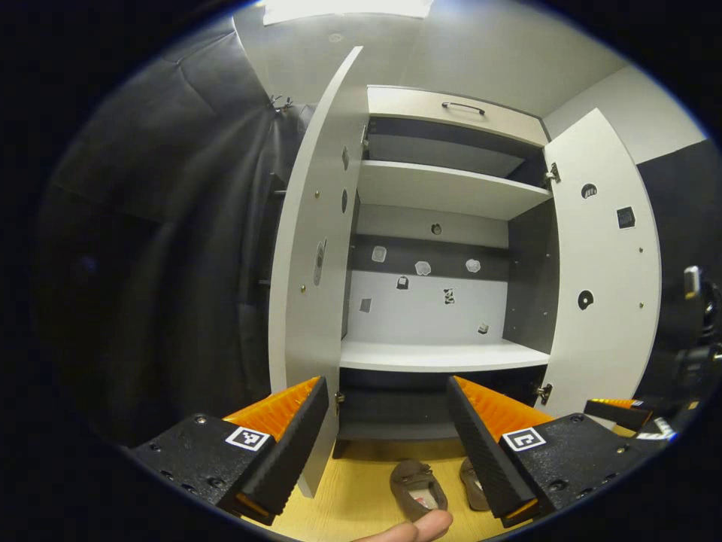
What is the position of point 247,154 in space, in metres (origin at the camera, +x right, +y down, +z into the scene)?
(-0.413, -0.461, 0.691)

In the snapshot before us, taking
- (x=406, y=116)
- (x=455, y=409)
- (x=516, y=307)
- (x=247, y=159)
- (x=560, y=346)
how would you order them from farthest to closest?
(x=247, y=159), (x=516, y=307), (x=406, y=116), (x=560, y=346), (x=455, y=409)

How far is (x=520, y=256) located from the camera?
567 millimetres

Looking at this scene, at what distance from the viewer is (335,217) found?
0.296m

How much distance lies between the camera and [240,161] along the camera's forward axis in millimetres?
661

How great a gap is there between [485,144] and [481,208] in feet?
0.703

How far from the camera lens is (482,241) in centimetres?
65.5

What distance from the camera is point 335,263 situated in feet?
1.044

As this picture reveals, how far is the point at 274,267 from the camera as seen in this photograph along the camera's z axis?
0.558 feet

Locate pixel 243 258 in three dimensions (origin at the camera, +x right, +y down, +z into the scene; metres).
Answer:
(-0.383, -0.046, 0.713)

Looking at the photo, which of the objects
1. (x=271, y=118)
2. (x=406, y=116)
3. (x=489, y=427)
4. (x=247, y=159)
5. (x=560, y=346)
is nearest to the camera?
(x=489, y=427)

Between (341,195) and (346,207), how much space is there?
0.039 m

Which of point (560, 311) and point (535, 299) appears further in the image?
point (535, 299)

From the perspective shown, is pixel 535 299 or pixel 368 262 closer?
pixel 535 299

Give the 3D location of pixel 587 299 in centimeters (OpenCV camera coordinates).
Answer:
(39.7, 5.8, 28.2)

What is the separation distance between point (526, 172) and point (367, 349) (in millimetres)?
680

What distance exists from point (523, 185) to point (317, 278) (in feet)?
1.671

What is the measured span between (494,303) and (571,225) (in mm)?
376

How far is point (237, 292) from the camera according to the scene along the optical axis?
0.690 metres

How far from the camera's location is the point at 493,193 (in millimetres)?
494

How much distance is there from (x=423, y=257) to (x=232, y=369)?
702 mm

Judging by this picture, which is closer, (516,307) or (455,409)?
(455,409)

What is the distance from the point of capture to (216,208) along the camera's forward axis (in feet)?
1.949
